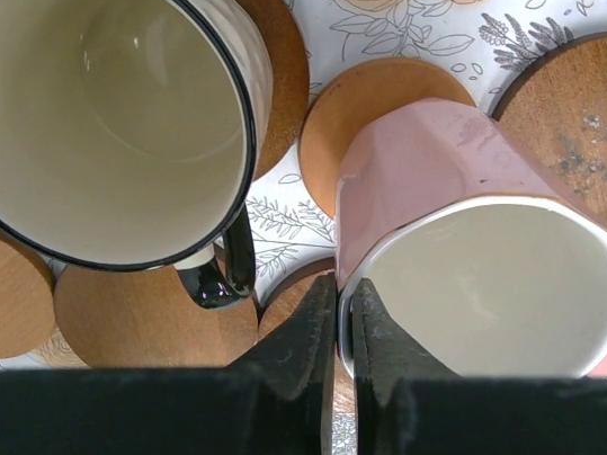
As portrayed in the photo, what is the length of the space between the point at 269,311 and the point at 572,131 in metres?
0.180

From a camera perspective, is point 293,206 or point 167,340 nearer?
point 293,206

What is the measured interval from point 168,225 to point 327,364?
0.337ft

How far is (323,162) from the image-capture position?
233 mm

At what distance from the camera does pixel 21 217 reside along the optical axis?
0.153 metres

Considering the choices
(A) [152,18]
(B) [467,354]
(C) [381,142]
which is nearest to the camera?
(B) [467,354]

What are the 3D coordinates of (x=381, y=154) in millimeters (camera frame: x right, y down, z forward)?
(28, -26, 172)

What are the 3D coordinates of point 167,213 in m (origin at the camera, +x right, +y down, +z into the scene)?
(-0.048, -0.005, 0.178)

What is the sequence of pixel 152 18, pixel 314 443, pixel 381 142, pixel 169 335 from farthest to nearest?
1. pixel 169 335
2. pixel 152 18
3. pixel 381 142
4. pixel 314 443

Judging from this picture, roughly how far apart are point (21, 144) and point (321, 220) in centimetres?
13.8

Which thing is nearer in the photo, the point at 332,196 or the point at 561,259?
the point at 561,259

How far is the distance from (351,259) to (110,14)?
5.97 inches

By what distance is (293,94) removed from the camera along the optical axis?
0.218 meters

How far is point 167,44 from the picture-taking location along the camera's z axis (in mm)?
208

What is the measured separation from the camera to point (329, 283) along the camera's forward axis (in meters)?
0.134

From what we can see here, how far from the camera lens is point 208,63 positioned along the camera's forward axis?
211 millimetres

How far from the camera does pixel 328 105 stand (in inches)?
8.68

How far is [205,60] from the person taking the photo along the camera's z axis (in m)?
0.211

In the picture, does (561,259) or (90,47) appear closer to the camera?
(561,259)

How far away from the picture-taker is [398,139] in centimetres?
17.6

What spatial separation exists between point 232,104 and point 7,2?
9.5cm

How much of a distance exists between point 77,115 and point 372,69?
0.402ft

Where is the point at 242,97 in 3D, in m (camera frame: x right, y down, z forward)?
(-0.016, -0.034, 0.130)
